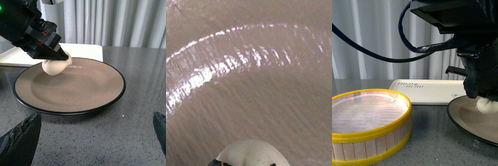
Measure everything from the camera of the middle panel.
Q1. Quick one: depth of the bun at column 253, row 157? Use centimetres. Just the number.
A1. 9.0

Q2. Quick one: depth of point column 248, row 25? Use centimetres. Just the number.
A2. 18.2

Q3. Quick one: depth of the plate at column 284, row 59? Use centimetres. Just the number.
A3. 18.4

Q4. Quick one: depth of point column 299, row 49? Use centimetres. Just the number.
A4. 18.4

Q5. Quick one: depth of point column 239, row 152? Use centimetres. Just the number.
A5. 9.3

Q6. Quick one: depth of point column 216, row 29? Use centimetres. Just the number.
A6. 17.9

